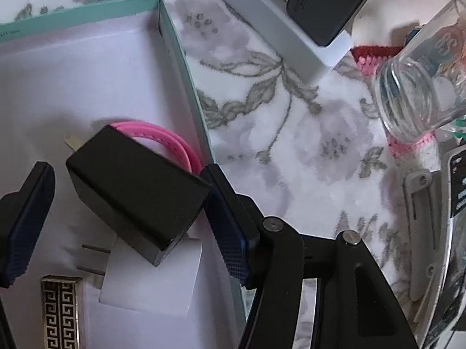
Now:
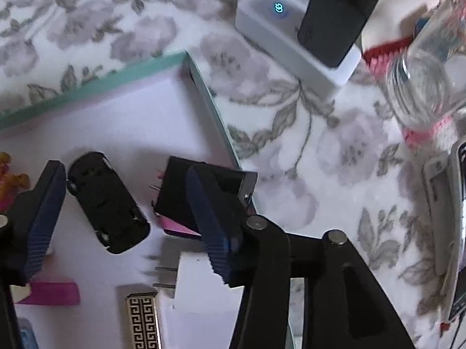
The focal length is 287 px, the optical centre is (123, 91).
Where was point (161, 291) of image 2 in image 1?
[86, 277]
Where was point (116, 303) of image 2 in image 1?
[28, 284]
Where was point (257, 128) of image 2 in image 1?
[229, 98]
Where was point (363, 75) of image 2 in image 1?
[350, 69]
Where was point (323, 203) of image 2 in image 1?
[298, 197]
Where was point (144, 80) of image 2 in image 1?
[106, 23]
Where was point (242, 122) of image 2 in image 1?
[212, 88]
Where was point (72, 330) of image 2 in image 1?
out of view
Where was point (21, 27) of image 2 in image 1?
out of view
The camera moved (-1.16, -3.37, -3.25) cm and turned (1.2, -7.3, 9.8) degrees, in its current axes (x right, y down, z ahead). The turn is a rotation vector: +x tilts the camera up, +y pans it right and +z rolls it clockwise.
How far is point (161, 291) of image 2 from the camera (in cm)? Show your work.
Same point in image 1: (86, 277)
Lens distortion: too large to triangulate
Estimated depth ≈ 16.3 cm
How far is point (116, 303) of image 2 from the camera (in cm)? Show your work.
Same point in image 1: (28, 284)
Lens distortion: too large to triangulate
Estimated depth ≈ 16.5 cm
